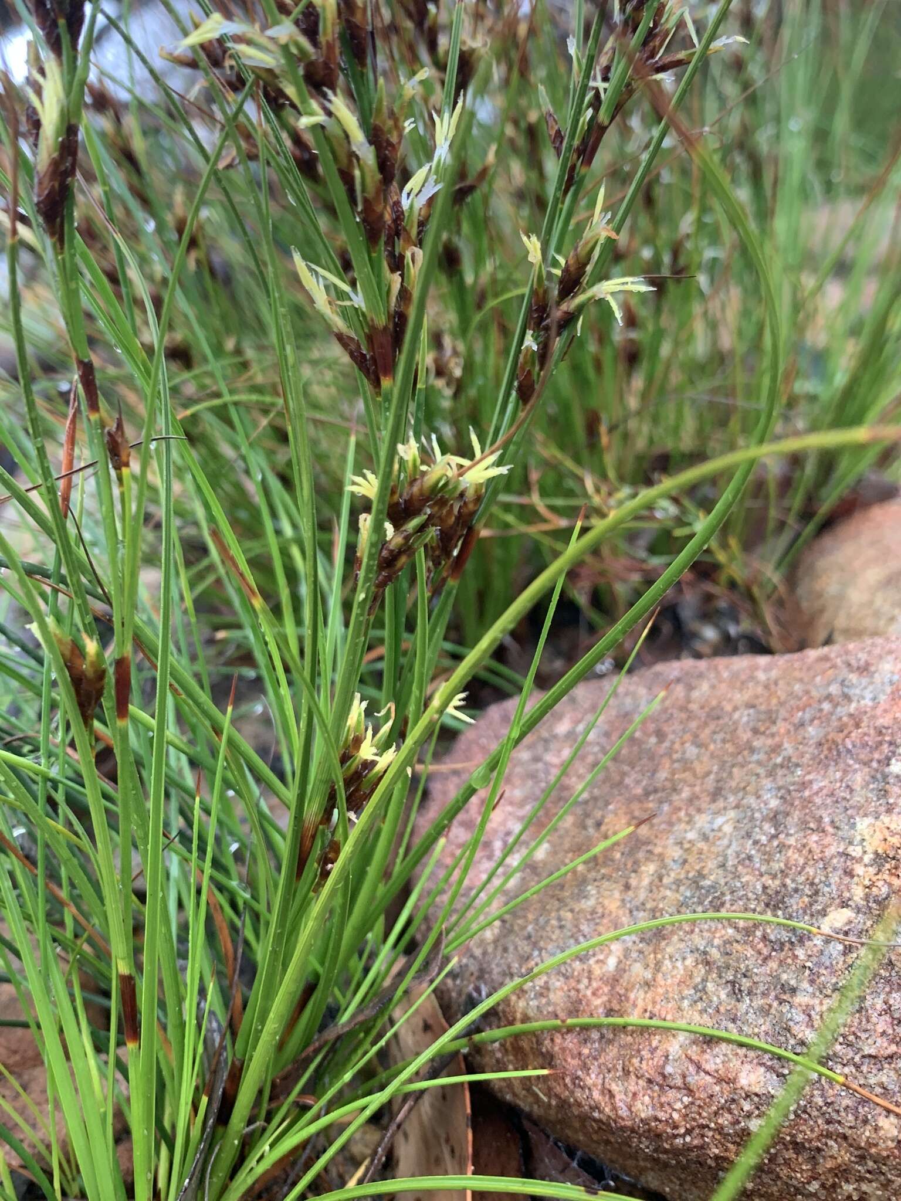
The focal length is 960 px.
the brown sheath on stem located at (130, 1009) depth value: 0.151 m
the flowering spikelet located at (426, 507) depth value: 0.132 m
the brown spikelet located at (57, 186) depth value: 0.115 m
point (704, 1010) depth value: 0.182 m
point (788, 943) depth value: 0.181 m
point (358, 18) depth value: 0.124 m
